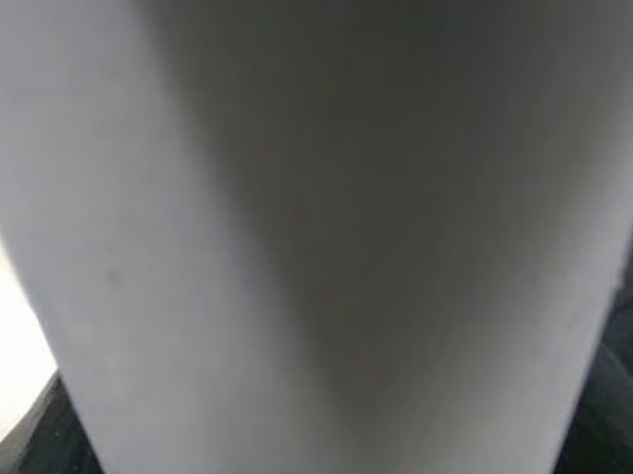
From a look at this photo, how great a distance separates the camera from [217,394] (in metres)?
0.053

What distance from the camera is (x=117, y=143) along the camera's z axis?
0.050m

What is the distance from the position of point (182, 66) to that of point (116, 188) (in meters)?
0.012

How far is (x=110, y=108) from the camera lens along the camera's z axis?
4.9cm

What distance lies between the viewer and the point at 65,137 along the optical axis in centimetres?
4.9

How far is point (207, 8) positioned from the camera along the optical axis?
46 millimetres

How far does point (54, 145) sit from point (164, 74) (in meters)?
0.011

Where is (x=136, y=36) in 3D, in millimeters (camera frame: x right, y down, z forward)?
(-13, -15, 46)

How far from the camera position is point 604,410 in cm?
6.2

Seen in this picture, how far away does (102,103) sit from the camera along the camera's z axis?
1.91 inches

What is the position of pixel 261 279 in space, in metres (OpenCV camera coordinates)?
(-0.005, 0.004, 0.053)

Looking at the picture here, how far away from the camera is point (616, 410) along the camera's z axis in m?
0.062

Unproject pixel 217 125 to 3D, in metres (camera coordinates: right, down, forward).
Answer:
(-0.008, -0.009, 0.049)

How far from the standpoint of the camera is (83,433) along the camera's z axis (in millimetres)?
59

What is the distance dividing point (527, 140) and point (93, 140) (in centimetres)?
3.6
